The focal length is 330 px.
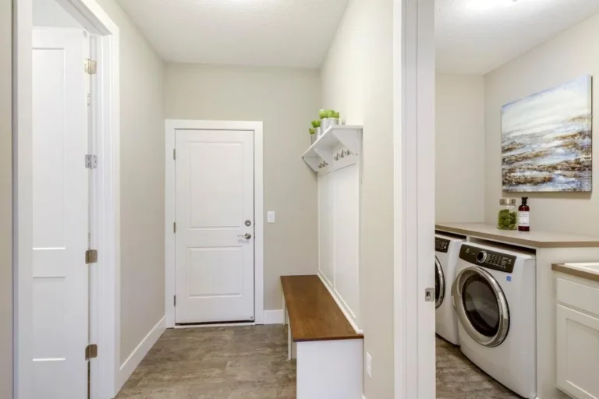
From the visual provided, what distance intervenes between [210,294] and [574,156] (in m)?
3.36

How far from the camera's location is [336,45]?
2.62 meters

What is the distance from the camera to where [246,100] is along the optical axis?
330 cm

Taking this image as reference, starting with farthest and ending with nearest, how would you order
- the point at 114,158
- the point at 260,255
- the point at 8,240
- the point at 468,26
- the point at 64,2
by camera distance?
the point at 260,255, the point at 468,26, the point at 114,158, the point at 64,2, the point at 8,240

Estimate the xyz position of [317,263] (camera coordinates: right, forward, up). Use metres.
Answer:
(0.18, 3.36, -0.66)

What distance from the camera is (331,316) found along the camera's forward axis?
221 centimetres

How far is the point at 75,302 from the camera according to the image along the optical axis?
199 centimetres

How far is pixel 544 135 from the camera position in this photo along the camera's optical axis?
2.72 meters

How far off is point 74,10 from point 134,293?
6.08 feet

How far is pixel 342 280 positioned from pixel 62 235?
181 cm

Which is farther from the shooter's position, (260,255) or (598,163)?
(260,255)

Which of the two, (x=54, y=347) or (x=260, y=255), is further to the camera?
(x=260, y=255)

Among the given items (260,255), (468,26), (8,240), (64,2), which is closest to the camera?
(8,240)

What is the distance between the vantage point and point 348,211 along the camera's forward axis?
2.15 m

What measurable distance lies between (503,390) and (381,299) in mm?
1317

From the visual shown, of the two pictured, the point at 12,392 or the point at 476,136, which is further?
the point at 476,136

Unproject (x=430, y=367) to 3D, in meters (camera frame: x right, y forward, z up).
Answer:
(0.53, 1.32, -0.68)

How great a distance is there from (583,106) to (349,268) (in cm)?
212

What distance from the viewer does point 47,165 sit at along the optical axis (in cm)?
196

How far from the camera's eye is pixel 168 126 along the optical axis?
10.5ft

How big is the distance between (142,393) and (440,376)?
2029 mm

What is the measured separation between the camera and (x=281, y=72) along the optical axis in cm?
332

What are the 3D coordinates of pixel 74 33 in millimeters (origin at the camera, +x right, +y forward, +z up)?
(-1360, 1970, 1007)
